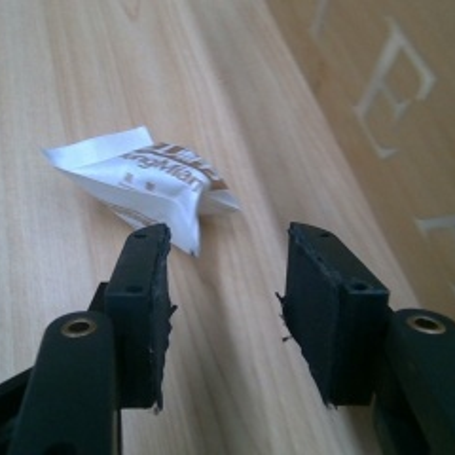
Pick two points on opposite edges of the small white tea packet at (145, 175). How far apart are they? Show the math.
Real size ~ 2.9 cm
Opposite edges: (116, 212), (169, 145)
Size in the image = sqrt((169 - 116)**2 + (212 - 145)**2) = 85 px
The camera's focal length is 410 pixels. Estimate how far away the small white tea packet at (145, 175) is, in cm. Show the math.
Depth = focal length * real size / size in the image = 410 * 2.9 / 85 = 14.0 cm
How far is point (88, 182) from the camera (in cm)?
13.2
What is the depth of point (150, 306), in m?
0.07
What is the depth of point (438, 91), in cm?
10.6
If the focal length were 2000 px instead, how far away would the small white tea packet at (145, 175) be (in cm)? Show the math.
Depth = focal length * real size / size in the image = 2000 * 2.9 / 85 = 68.2 cm
